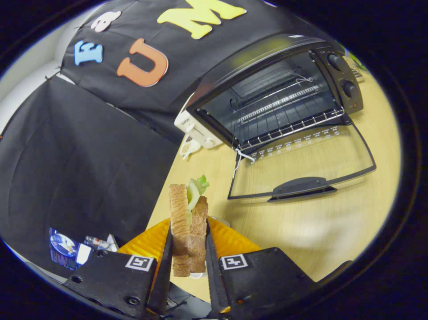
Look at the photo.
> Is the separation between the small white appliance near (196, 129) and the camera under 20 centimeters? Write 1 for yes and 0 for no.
0
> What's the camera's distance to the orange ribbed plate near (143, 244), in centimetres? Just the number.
8.0
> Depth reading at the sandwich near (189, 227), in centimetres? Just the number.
10.8
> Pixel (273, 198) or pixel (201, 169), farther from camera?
pixel (201, 169)
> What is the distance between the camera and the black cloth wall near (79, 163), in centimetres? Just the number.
52.1
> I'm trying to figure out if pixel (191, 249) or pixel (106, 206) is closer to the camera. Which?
pixel (191, 249)
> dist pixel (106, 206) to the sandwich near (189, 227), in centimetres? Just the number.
77.8
